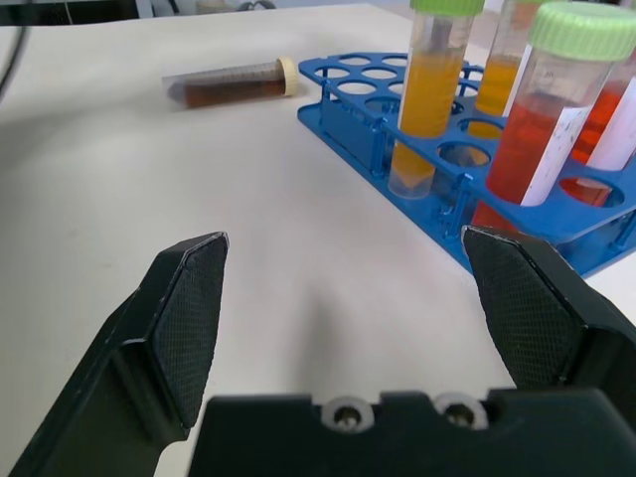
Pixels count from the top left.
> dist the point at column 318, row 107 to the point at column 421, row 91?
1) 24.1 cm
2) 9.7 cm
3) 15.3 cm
3) 15.3 cm
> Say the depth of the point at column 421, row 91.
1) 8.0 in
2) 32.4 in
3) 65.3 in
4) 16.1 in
1) 8.0 in
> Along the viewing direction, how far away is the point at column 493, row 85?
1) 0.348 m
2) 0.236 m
2) 0.236 m
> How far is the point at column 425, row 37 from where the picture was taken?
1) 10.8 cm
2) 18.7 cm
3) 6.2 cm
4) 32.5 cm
2) 18.7 cm
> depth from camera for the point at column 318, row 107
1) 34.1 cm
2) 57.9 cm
1) 34.1 cm
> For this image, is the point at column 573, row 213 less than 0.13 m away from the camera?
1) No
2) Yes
1) No
